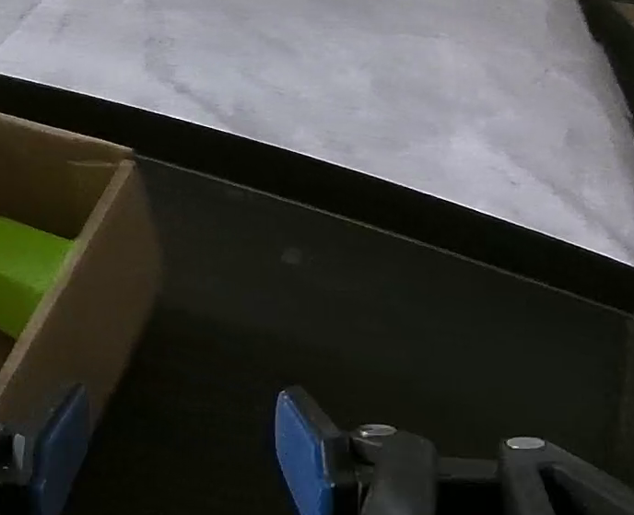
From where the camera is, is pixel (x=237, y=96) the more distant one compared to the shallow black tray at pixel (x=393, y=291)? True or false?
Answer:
True.
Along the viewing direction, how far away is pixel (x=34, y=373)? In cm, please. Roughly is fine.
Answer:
Approx. 19cm.
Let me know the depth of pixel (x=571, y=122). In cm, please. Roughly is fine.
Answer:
Approx. 41cm.
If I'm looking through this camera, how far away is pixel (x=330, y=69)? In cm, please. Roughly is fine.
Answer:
Approx. 43cm.
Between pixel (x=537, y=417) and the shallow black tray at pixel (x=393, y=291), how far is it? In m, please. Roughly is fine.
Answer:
Approx. 0.09m.
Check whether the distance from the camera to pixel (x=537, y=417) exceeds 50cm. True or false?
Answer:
False.
